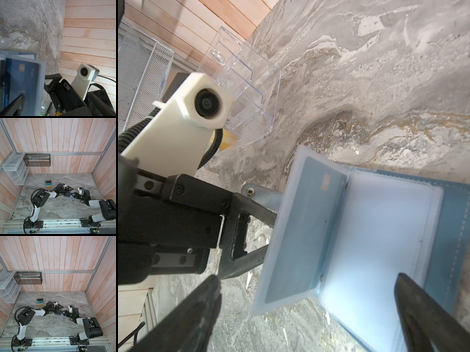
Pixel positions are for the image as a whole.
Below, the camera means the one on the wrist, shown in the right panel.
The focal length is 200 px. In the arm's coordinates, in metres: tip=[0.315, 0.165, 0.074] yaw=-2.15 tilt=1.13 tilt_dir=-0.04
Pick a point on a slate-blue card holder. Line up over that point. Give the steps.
Slate-blue card holder: at (455, 225)
Spot straight below the gripper: (360, 279)
Error right in the picture ~ 0.057 m
Error up in the picture ~ 0.024 m
Picture right, in the arm's axes = (cos(yaw), sin(yaw)) = (cos(-2.15), sin(-2.15)) = (-0.547, -0.837)
Picture up, in the arm's axes = (-sin(yaw), cos(yaw)) = (0.837, -0.547)
Move = error right * picture right + error up * picture up = 0.057 * (-0.547, -0.837) + 0.024 * (0.837, -0.547) = (-0.011, -0.061) m
Goal = tip + move = (0.315, 0.165) + (-0.011, -0.061) = (0.304, 0.104) m
Distance to move = sqrt((-0.011)**2 + (-0.061)**2) = 0.062 m
Lined up to begin with (within 0.02 m)? 0.062 >= 0.02, so no
